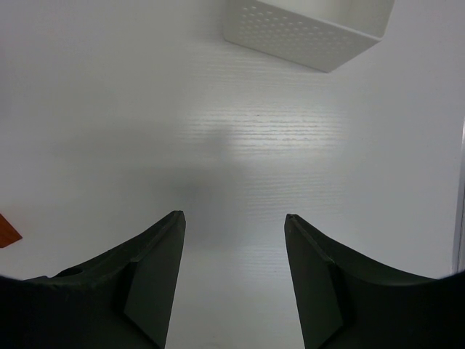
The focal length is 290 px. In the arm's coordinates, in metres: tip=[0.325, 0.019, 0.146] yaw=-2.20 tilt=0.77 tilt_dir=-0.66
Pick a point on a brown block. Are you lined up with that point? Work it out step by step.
Brown block: pixel (9, 234)
Where the gripper would land if lowered straight down: (228, 184)
Gap right in the picture ≈ -0.228 m
Gap up in the picture ≈ -0.049 m
Picture right, in the arm's axes = (cos(yaw), sin(yaw)) = (cos(-2.20), sin(-2.20)) = (-0.589, -0.808)
Picture up, in the arm's axes = (-sin(yaw), cos(yaw)) = (0.808, -0.589)
Move = gap right * picture right + gap up * picture up = -0.228 * (-0.589, -0.808) + (-0.049) * (0.808, -0.589) = (0.095, 0.213) m
Goal = tip + move = (0.325, 0.019) + (0.095, 0.213) = (0.420, 0.232) m
Length of the move = sqrt(0.095^2 + 0.213^2) = 0.233 m
Lined up (within 0.02 m)? 0.233 >= 0.02, so no
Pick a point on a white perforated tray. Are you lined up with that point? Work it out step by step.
White perforated tray: pixel (318, 34)
Where the gripper would land if lowered straight down: (228, 184)
Gap right in the picture ≈ 0.069 m
Gap up in the picture ≈ 0.126 m
Picture right, in the arm's axes = (cos(yaw), sin(yaw)) = (cos(-2.20), sin(-2.20)) = (-0.589, -0.808)
Picture up, in the arm's axes = (-sin(yaw), cos(yaw)) = (0.808, -0.589)
Move = gap right * picture right + gap up * picture up = 0.069 * (-0.589, -0.808) + 0.126 * (0.808, -0.589) = (0.061, -0.130) m
Goal = tip + move = (0.325, 0.019) + (0.061, -0.130) = (0.386, -0.111) m
Length of the move = sqrt(0.061^2 + (-0.130)^2) = 0.144 m
Lined up (within 0.02 m)? 0.144 >= 0.02, so no
